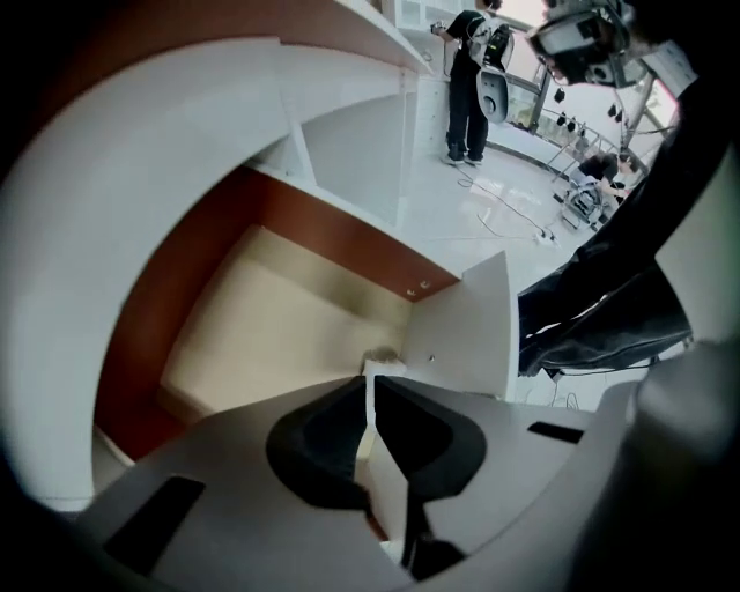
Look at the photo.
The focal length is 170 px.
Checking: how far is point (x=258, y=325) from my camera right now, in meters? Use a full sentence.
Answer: Looking through the camera, point (x=258, y=325) is about 0.189 m away.
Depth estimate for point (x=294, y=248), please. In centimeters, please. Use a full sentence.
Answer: Point (x=294, y=248) appears at a camera distance of 23.2 cm.
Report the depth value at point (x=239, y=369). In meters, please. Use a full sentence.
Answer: The depth of point (x=239, y=369) is 0.164 m.
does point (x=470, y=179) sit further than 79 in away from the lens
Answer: No
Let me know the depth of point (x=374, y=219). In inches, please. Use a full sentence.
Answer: Point (x=374, y=219) lies at roughly 6.5 in from the camera.
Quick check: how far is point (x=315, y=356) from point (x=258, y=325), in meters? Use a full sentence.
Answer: In the real scene, point (x=315, y=356) and point (x=258, y=325) are separated by 0.079 m, point to point.
